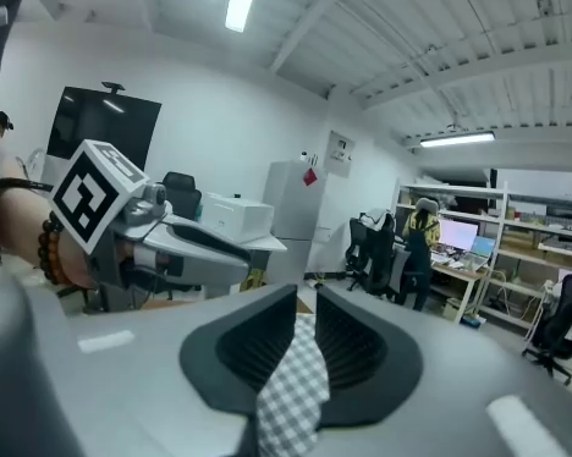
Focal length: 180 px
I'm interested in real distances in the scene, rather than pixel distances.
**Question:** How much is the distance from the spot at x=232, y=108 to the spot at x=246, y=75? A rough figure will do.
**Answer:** 47 cm

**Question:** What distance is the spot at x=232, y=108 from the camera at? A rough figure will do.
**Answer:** 181 cm

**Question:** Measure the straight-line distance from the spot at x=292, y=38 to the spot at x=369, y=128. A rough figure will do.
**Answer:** 172 cm

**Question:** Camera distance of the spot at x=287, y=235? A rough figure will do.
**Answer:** 187 cm

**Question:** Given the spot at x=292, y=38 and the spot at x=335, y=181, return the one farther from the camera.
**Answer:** the spot at x=335, y=181

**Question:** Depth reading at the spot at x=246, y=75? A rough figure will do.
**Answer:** 176 cm

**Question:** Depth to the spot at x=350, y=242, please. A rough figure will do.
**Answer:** 264 cm

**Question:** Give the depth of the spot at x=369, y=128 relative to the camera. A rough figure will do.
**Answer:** 241 cm

